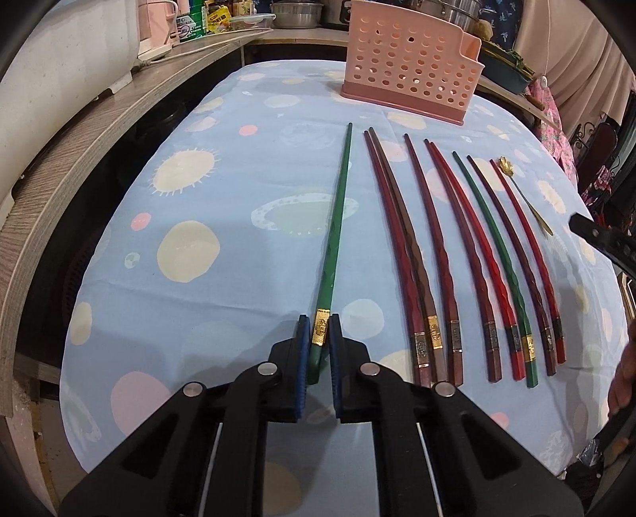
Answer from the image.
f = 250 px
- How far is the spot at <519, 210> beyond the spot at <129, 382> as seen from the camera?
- 89 mm
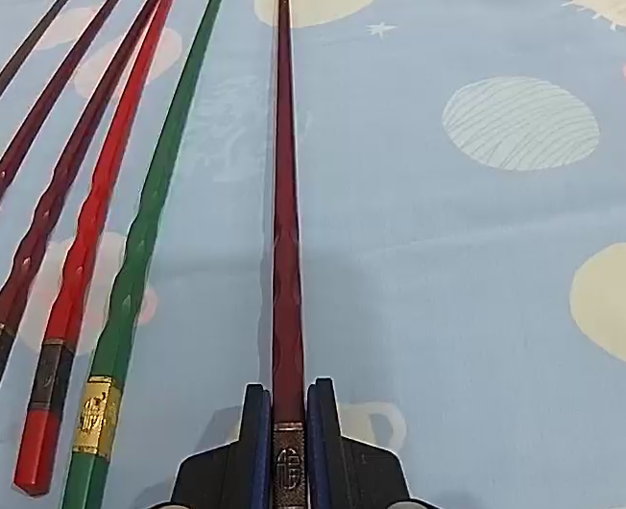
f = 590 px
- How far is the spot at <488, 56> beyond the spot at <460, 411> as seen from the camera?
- 73 mm
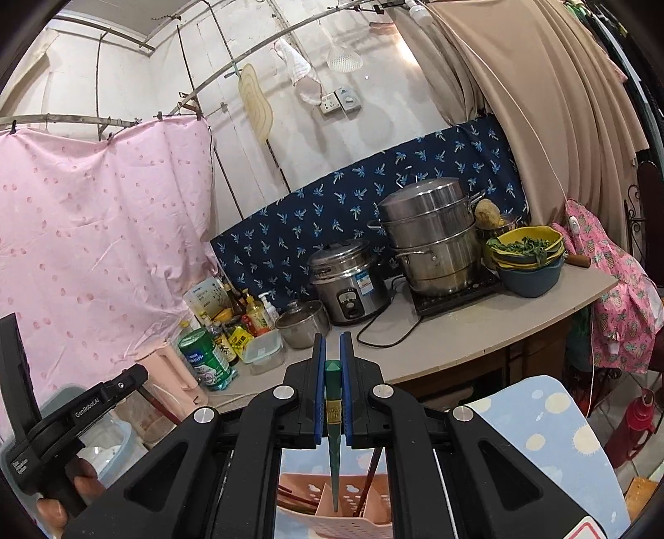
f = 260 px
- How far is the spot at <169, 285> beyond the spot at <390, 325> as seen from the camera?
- 118 mm
